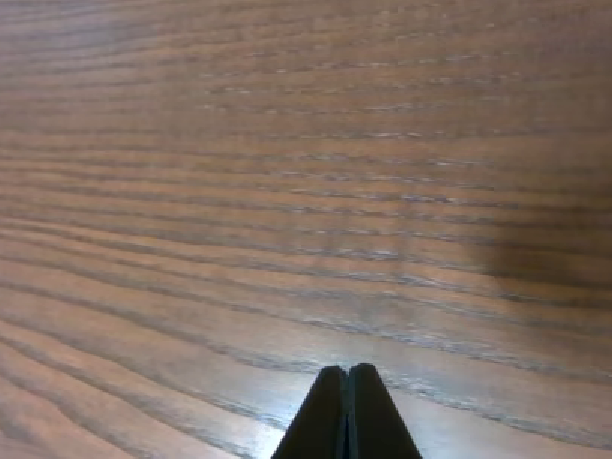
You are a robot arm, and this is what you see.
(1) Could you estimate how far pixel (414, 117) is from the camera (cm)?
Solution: About 14.8 cm
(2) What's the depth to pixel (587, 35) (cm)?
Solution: About 12.7 cm
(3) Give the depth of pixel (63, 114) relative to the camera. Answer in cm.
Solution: About 21.7 cm
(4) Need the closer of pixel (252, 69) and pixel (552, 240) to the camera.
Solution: Pixel (552, 240)
